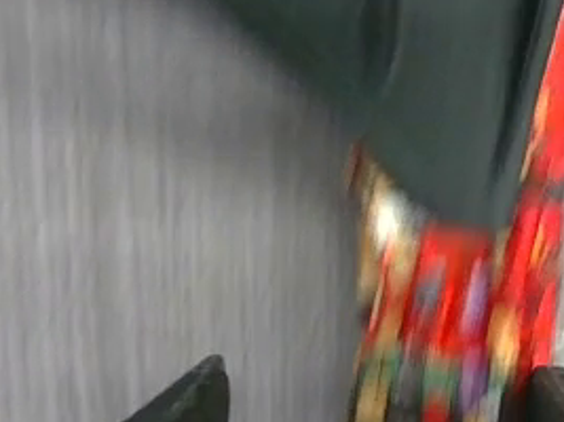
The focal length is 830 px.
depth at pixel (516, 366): 14 cm
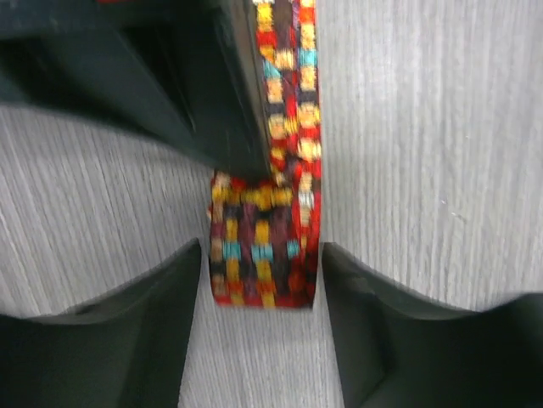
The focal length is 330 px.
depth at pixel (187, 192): 15 cm
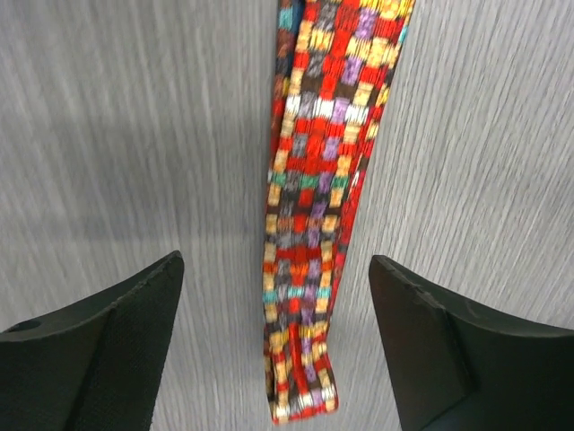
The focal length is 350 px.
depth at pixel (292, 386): 17 cm
